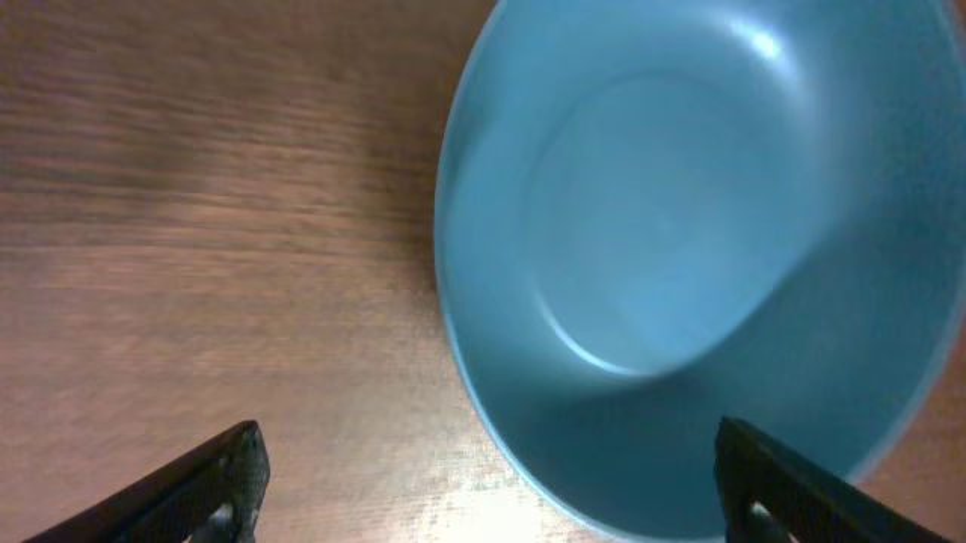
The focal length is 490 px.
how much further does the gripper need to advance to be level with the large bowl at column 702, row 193 5.0 in.
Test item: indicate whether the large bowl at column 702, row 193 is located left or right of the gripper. Right.
